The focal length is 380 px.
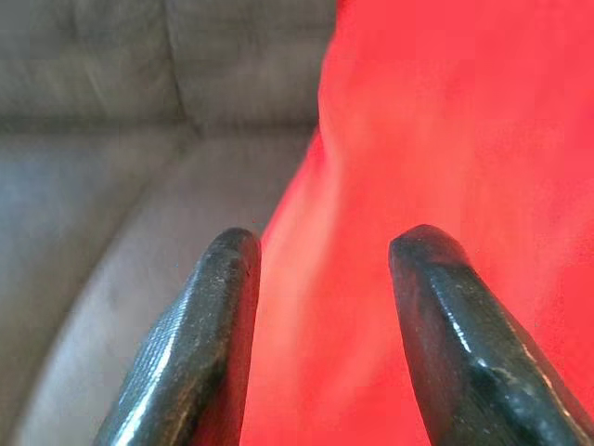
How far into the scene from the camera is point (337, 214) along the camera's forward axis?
0.755 feet

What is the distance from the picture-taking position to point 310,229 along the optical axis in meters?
0.230

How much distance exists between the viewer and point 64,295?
391mm

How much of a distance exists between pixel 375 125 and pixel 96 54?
50.8cm

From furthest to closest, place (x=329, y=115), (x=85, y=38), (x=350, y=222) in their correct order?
(x=85, y=38)
(x=329, y=115)
(x=350, y=222)

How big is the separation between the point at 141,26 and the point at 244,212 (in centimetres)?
34.6

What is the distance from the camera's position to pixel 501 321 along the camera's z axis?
2.38 inches

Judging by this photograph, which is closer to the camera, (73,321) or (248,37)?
(73,321)

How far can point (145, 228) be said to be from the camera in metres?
0.436

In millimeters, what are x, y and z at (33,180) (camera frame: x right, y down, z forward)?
(-369, -59, 521)

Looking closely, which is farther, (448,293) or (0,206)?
(0,206)

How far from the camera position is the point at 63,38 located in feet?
1.862

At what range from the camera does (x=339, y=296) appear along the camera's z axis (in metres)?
0.197

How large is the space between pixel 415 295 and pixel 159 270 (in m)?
0.342

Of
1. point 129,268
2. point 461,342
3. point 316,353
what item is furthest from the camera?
point 129,268

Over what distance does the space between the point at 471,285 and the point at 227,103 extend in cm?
54.0

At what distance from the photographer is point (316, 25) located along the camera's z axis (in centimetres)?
46.4

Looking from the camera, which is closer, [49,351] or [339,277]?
[339,277]

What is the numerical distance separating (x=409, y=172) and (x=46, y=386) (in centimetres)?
34.8

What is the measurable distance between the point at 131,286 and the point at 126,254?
52 millimetres

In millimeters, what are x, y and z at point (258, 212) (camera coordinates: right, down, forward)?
(-45, -12, 414)

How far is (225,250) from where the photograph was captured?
3.14 inches

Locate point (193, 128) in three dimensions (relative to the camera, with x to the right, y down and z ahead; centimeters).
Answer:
(-17.1, -15.3, 60.8)
